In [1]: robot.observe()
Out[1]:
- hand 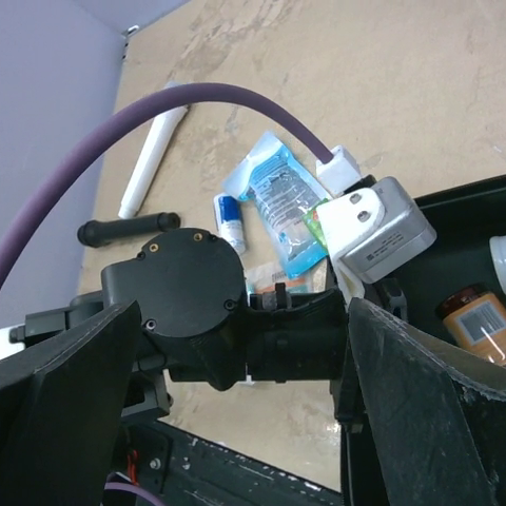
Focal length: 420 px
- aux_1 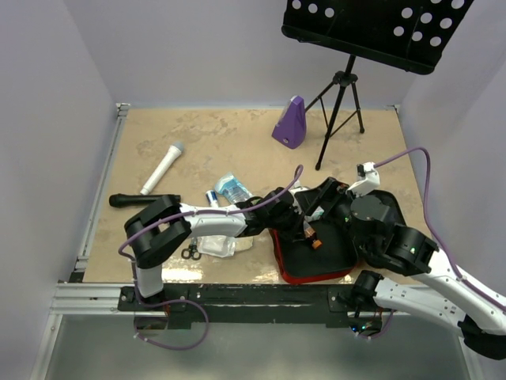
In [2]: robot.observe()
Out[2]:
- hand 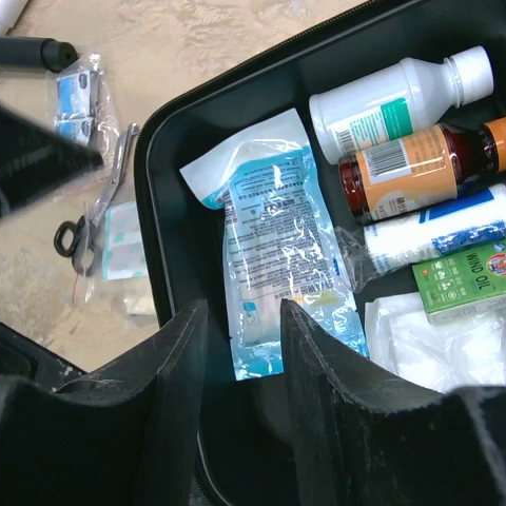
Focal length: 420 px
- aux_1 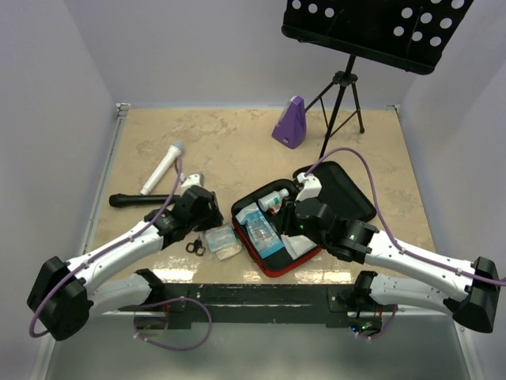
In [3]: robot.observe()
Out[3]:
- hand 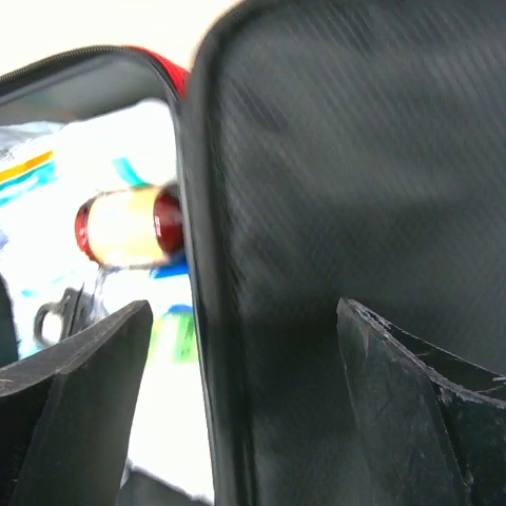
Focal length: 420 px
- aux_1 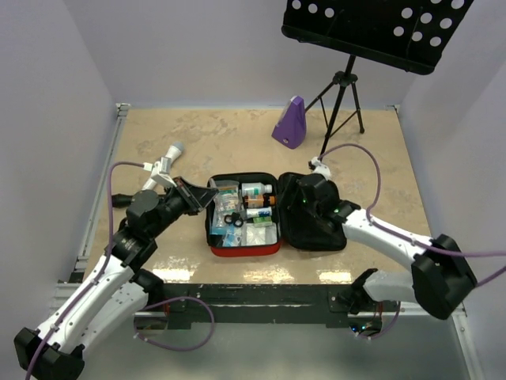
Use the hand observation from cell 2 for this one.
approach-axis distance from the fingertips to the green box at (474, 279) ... 5.6 centimetres
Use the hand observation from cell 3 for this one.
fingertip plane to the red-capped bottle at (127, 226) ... 7.1 centimetres
